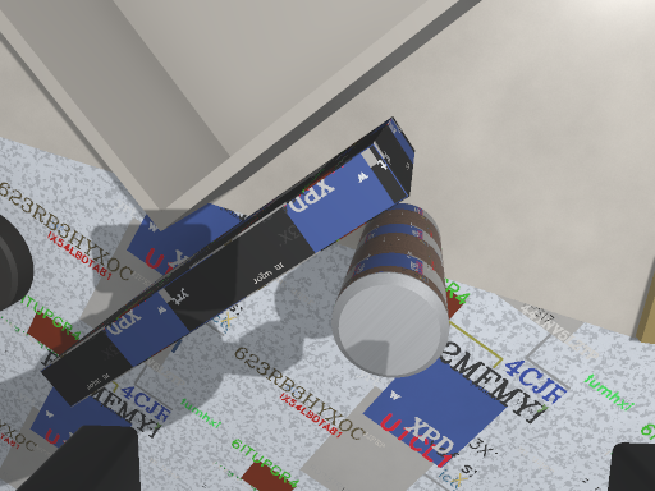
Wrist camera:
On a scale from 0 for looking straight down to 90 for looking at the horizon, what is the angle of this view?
21 degrees.
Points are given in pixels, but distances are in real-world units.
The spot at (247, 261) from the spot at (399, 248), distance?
7.5 cm.
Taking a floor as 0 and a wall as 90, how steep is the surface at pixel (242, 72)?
0 degrees.
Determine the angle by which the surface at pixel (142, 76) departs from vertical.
0 degrees.
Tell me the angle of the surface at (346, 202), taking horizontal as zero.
0 degrees.
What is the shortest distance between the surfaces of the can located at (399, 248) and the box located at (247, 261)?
2.0 cm.
